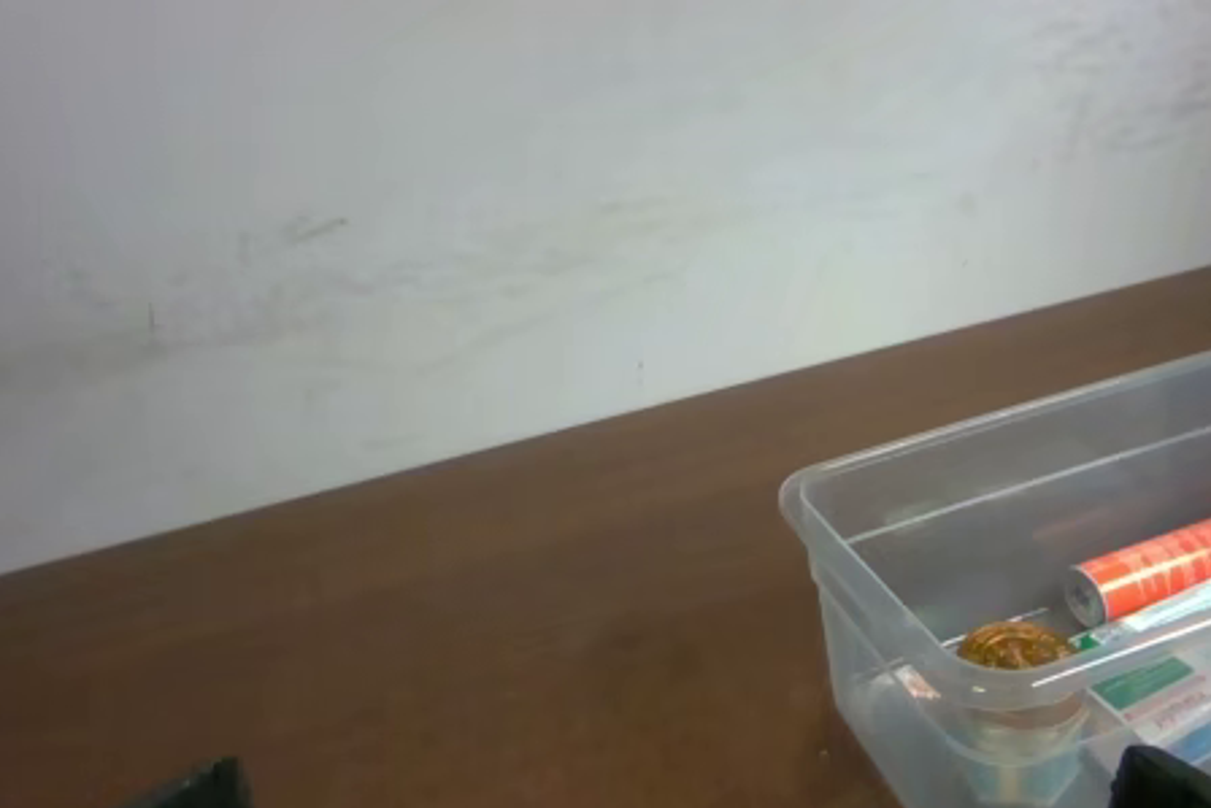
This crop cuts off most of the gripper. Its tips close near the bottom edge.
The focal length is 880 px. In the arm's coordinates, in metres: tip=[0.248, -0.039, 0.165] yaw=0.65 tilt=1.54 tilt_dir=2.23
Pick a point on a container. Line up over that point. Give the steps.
Container: at (947, 522)
Going straight down, the gripper lands: below the image
Offset right in the image ≈ 0.089 m
Offset up in the image ≈ 0.241 m
Image right, in the arm's axes = (cos(yaw), sin(yaw)) = (cos(0.65), sin(0.65)) = (0.796, 0.605)
Image up, in the arm's axes = (-sin(yaw), cos(yaw)) = (-0.605, 0.796)
Move = offset right × image right + offset up × image up = 0.089 × (0.796, 0.605) + 0.241 × (-0.605, 0.796) = (-0.075, 0.246) m
New position = tip + move = (0.248, -0.039) + (-0.075, 0.246) = (0.173, 0.207) m
Length of the move = √((-0.075)² + 0.246²) = 0.257 m
Lined up already (within 0.02 m)? 0.257 ≥ 0.02, so no
